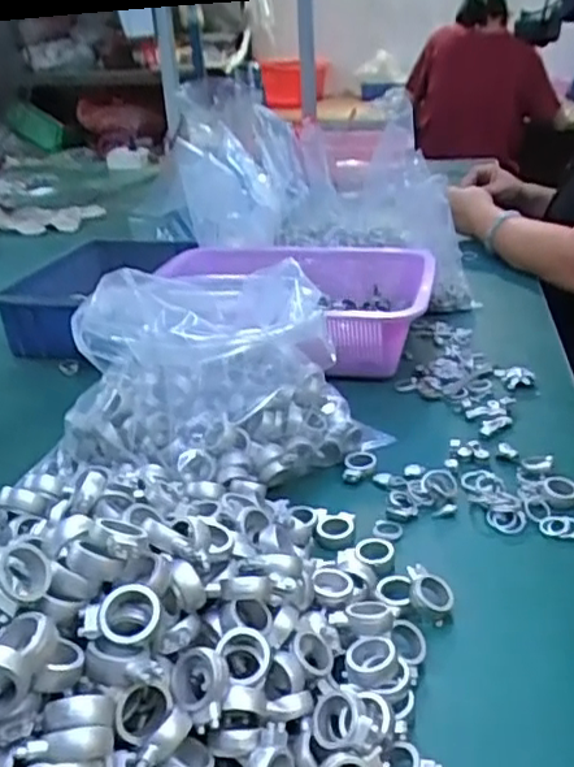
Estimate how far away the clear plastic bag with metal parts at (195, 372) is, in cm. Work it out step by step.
Opposite edges: (40, 464), (391, 440)
Real span ≈ 27.6 cm
Span in the image = √((391 - 40)² + (464 - 440)²) = 352 px
Focal length ≈ 740 px
Depth = focal length × real span / span in the image = 740 × 27.6 / 352 = 58.0 cm
